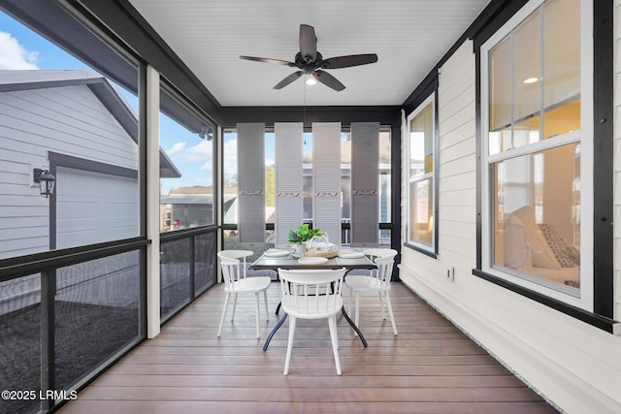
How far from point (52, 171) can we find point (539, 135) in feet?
10.6

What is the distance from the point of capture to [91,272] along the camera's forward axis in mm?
2148

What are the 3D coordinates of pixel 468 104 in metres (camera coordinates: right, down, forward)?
(1.55, -1.01, 2.84)

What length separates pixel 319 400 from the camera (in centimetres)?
193

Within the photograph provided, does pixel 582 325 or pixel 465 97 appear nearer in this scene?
pixel 582 325

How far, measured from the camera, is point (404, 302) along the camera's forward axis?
3.85 m

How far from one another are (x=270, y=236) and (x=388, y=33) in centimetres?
333

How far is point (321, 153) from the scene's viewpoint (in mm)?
4773

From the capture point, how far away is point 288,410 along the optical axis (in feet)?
6.06

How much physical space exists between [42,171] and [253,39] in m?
2.15

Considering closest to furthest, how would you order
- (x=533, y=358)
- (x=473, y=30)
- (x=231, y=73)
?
(x=533, y=358)
(x=473, y=30)
(x=231, y=73)

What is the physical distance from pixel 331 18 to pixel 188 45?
1.52 m

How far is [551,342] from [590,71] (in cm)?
165

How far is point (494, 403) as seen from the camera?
190cm

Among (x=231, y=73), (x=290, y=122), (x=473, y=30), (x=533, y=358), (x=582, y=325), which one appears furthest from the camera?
(x=290, y=122)

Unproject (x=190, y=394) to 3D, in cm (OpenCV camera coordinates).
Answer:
(-83, 130, 201)

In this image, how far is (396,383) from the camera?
211 cm

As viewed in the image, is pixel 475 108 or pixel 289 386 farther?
pixel 475 108

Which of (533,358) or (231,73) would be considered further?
(231,73)

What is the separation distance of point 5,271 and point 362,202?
412cm

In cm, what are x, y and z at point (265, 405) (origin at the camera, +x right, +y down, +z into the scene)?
(-29, 130, 189)

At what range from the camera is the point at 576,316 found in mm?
1646

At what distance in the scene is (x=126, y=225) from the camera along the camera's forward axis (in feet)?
8.45
